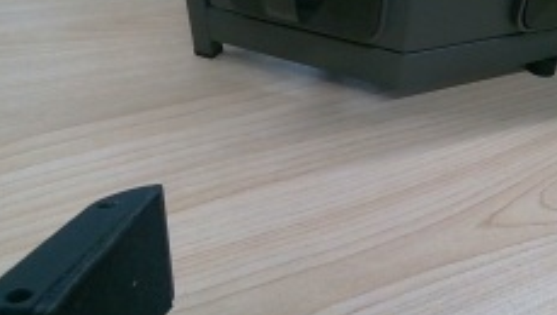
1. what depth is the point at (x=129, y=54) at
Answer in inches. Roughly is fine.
11 in.
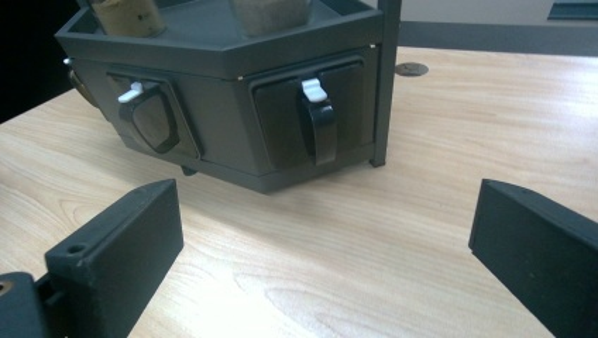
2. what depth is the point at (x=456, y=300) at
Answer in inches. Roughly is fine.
8 in.
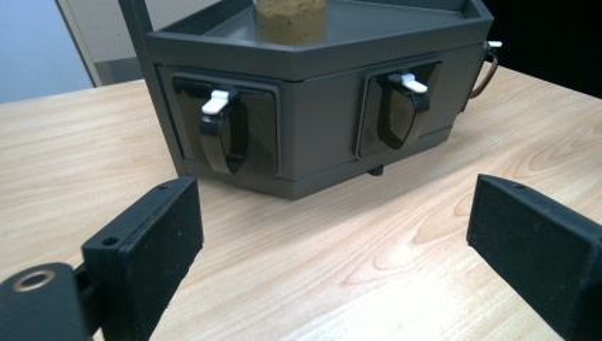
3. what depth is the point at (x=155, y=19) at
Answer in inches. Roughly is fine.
51 in.
